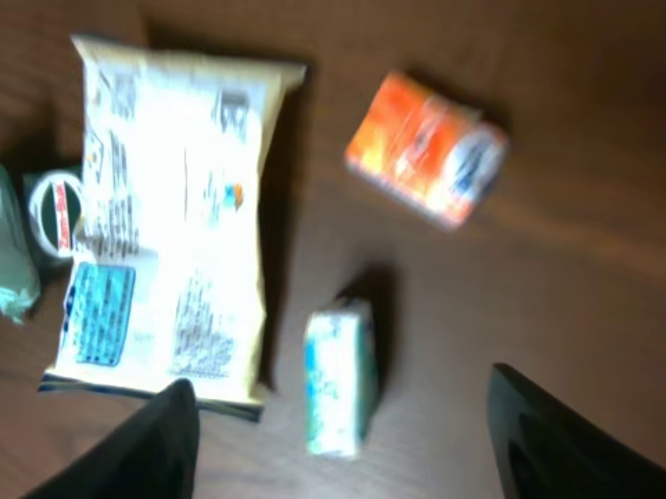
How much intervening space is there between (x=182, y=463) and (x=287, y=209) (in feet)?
0.67

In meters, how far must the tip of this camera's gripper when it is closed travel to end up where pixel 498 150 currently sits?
0.17

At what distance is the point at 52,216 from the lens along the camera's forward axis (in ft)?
0.97

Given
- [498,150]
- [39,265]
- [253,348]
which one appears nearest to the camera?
[498,150]

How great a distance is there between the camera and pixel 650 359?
0.757 feet

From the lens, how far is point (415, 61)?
0.832 ft

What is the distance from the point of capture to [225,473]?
30.0cm

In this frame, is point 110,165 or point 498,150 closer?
point 498,150

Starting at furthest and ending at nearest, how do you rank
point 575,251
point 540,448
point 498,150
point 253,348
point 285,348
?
point 285,348, point 253,348, point 575,251, point 498,150, point 540,448

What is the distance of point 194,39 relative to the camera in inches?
11.38

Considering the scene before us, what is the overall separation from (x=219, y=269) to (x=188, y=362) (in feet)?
0.19

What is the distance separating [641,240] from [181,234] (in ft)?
0.81

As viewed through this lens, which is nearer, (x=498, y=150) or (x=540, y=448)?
(x=540, y=448)

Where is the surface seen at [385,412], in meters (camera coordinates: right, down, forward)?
(0.031, 0.097, 0.269)

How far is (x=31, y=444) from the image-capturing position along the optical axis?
0.34m

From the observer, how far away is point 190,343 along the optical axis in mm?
262

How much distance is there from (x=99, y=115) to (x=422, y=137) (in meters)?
0.17

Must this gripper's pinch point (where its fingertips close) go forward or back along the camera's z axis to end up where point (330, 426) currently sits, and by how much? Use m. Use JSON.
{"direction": "forward", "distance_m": 0.128}

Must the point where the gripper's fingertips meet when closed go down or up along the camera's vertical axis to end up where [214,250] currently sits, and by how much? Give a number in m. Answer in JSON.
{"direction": "up", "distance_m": 0.034}

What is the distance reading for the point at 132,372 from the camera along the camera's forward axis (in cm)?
26.3

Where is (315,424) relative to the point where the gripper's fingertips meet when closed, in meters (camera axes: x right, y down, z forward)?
(-0.008, 0.053, 0.130)

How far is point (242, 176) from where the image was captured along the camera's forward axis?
0.788ft

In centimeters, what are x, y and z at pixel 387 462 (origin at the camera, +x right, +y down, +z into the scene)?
(3.3, 12.8, 27.0)

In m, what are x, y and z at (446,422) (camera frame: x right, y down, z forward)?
(0.065, 0.100, 0.260)

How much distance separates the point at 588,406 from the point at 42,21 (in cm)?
43.4

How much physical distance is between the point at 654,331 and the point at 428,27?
0.663ft

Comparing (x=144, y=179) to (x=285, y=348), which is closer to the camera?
(x=144, y=179)
